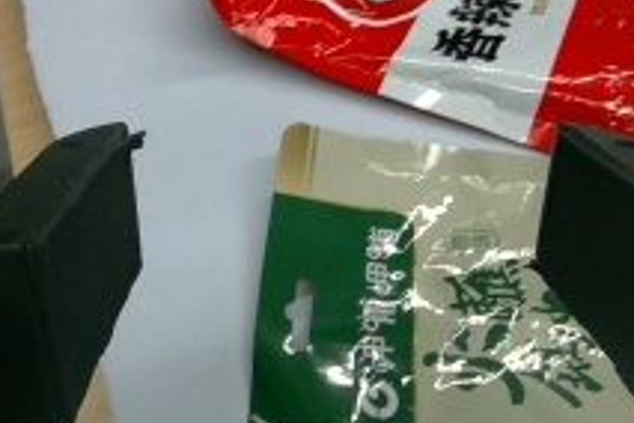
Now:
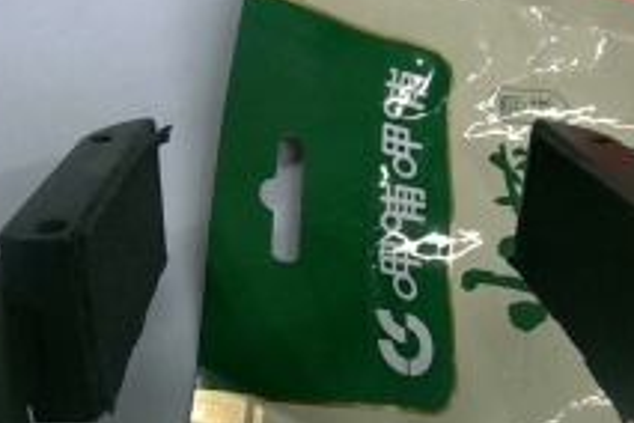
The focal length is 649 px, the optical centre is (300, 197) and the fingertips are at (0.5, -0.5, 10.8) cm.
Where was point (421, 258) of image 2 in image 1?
[393, 346]
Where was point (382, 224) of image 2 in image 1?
[365, 326]
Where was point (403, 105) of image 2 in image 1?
[381, 250]
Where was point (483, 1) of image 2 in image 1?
[436, 177]
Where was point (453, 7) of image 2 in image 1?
[414, 184]
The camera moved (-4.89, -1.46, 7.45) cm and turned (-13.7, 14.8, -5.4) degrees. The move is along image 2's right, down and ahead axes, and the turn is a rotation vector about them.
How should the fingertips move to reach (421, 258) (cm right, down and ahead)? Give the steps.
Same point in image 1: (393, 346)
Lens distortion: small
Corrected for the turn = (393, 346) rotated by (13.7, -14.8, 5.4) degrees = (217, 188)
Shift in x = 217 - 421 = -204 px
Pixels from centre = 217 - 300 = -83 px
Depth = (focal length · move right - pixels from centre · move ahead) / shift = (649 · (-4.89) - (-83) · 7.45) / (-204) = (-3173.61 - (-618.35)) / (-204) = -2555.26 / (-204) = 12.5 cm
Right of the camera = (x - centre x) · depth / focal length = (421 - 300) · 12.5 / 649 = 2.3 cm
Down from the camera = (y - centre y) · depth / focal length = (258 - 197) · 12.5 / 649 = 1.2 cm
From the fingertips = (right, down, depth) - fingertips = (2.3, 1.2, 12.5) - (0.5, -0.5, 10.8) = (1.8, 1.7, 1.7) cm
Between the fingers? no
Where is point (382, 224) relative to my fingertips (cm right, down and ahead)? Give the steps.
Same point in image 1: (365, 326)
Lens distortion: small
Corrected for the turn = (365, 326) rotated by (13.7, -14.8, 5.4) degrees = (191, 166)
Shift in x = 191 - 382 = -191 px
Pixels from centre = 191 - 300 = -109 px
Depth = (focal length · move right - pixels from centre · move ahead) / shift = (649 · (-4.89) - (-109) · 7.45) / (-191) = (-3173.61 - (-812.05)) / (-191) = -2361.56 / (-191) = 12.4 cm
Right of the camera = (x - centre x) · depth / focal length = (382 - 300) · 12.4 / 649 = 1.6 cm
Down from the camera = (y - centre y) · depth / focal length = (224 - 197) · 12.4 / 649 = 0.5 cm
From the fingertips = (right, down, depth) - fingertips = (1.6, 0.5, 12.4) - (0.5, -0.5, 10.8) = (1.1, 1.0, 1.6) cm
Between the fingers? maybe
